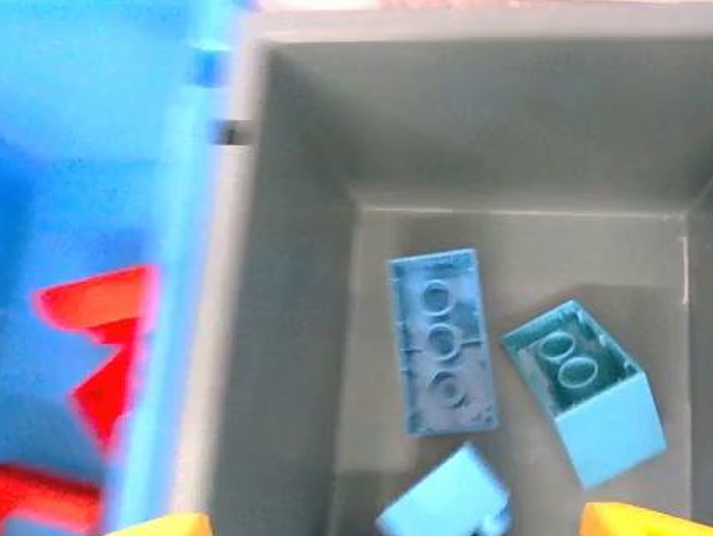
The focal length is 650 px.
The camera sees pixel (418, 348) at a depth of 231 millimeters.
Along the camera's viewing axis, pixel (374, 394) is 248 millimeters out.
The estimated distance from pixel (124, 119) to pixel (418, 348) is 144 millimeters.
